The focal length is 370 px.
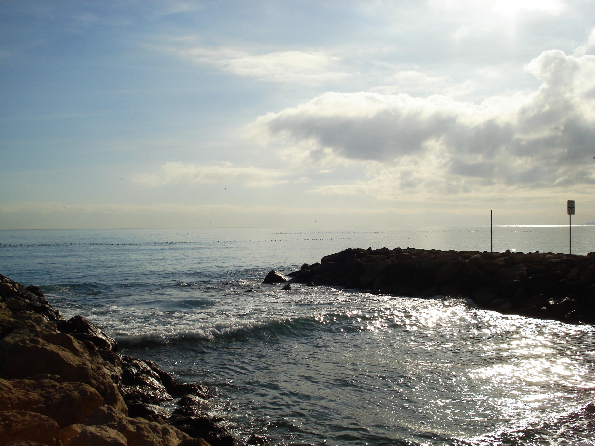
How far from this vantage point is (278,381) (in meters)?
7.80

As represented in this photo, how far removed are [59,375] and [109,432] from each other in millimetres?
2067

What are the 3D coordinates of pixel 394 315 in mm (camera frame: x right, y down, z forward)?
(3594, 3450, 13922)

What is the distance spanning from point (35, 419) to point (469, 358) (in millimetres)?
8761

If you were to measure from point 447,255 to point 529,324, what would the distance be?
31.1 feet

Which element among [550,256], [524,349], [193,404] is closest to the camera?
[193,404]

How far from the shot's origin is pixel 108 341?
27.5ft

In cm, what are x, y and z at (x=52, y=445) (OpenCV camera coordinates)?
(-247, 225, 377)

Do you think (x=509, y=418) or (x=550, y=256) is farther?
(x=550, y=256)

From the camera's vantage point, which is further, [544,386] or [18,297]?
[18,297]

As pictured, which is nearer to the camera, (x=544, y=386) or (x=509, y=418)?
(x=509, y=418)

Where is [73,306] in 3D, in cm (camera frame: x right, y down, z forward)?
(-1005, 374, 1680)

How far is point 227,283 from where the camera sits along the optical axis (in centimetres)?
2488

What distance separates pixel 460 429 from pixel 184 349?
705 centimetres

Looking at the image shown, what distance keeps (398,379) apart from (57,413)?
20.0 feet

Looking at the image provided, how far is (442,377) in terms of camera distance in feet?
25.9

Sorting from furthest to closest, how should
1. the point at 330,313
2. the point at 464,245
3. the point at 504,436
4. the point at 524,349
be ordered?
the point at 464,245 → the point at 330,313 → the point at 524,349 → the point at 504,436

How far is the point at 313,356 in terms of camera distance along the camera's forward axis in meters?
9.53

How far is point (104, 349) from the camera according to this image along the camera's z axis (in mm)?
7777

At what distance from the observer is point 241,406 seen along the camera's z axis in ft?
22.0

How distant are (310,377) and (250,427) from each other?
7.66ft

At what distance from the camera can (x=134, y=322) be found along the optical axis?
1316 centimetres

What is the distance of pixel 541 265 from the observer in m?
16.9
